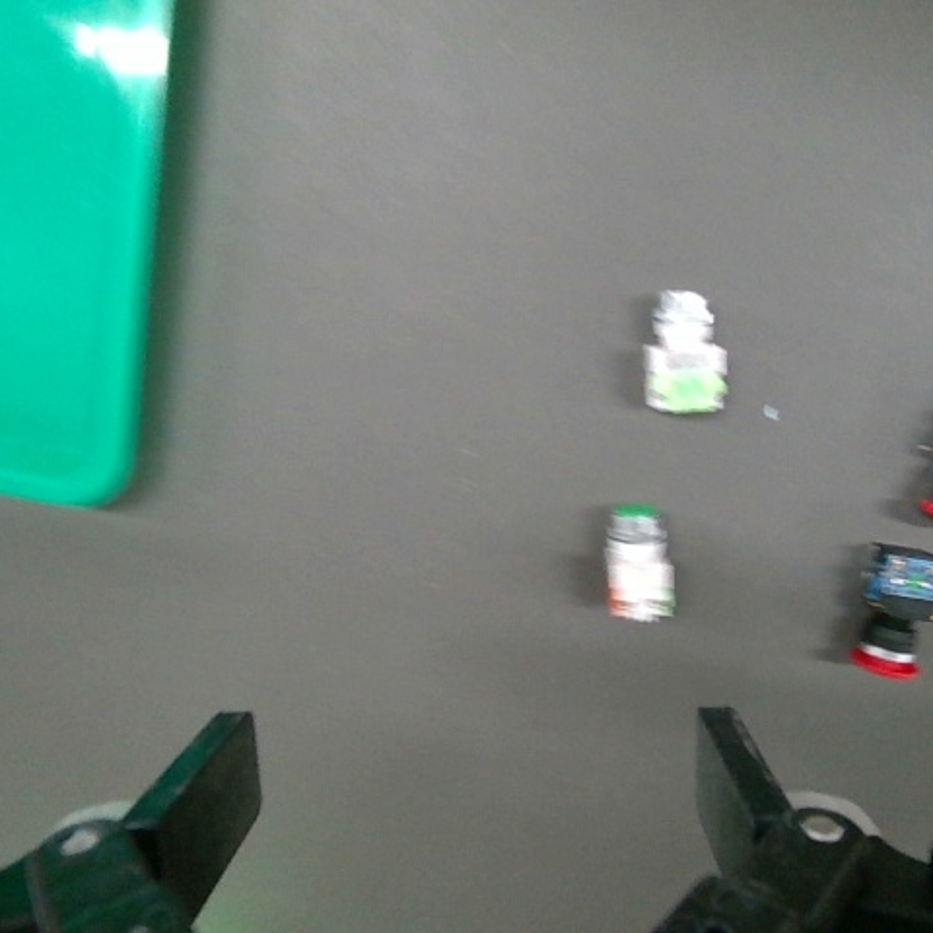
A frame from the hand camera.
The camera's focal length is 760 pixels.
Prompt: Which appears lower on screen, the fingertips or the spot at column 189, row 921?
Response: The spot at column 189, row 921

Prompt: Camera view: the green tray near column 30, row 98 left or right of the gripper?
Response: Left

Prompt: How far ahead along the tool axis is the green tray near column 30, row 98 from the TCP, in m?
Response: 0.263 m

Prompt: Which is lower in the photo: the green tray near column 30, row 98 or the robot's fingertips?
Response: The robot's fingertips

